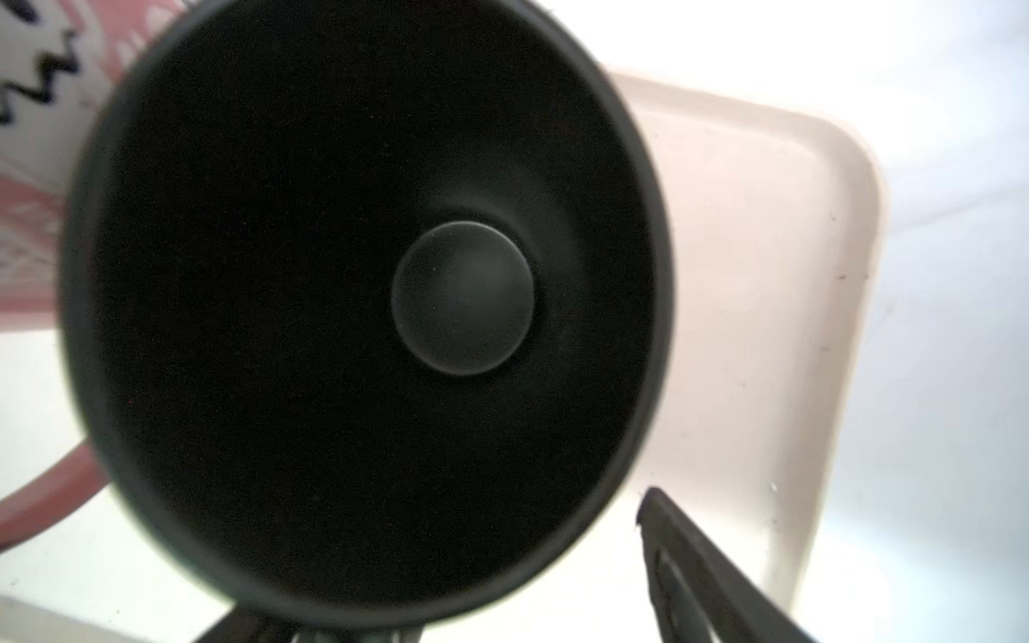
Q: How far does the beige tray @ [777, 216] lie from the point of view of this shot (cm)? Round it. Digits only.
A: 14
